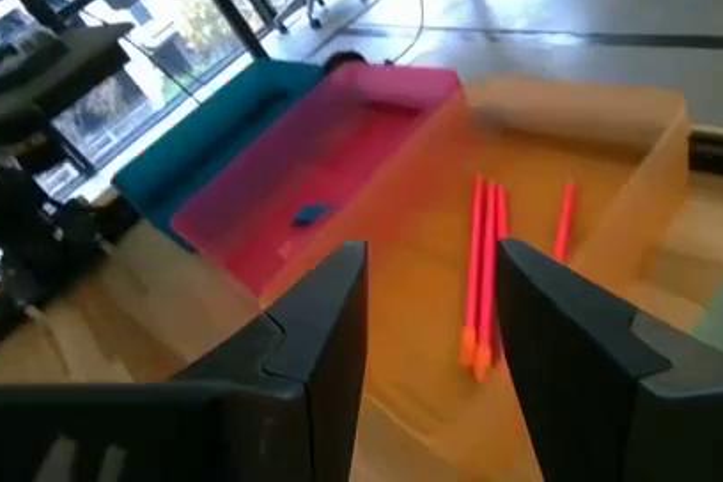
Q: Align with the pink pencil at pixel [481, 183]: left or right?
A: Right
Q: How much does the wrist need to advance for the fingertips to be even with the pink pencil at pixel [481, 183]?
A: Roughly 34.7 cm
